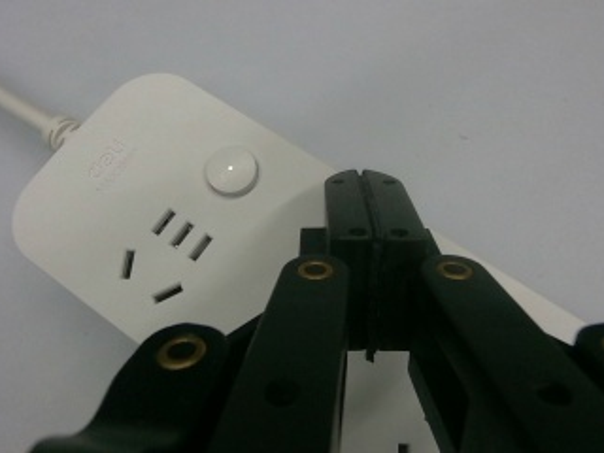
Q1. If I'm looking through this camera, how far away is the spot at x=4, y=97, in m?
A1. I'd estimate 0.143 meters.

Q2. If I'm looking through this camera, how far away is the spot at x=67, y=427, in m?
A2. I'd estimate 0.130 meters.

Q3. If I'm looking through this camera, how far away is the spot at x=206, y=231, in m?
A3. I'd estimate 0.113 meters.

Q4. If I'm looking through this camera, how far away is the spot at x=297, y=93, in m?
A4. I'd estimate 0.161 meters.

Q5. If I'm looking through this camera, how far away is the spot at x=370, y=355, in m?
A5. I'd estimate 0.085 meters.

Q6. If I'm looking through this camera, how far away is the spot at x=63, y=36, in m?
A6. I'd estimate 0.176 meters.

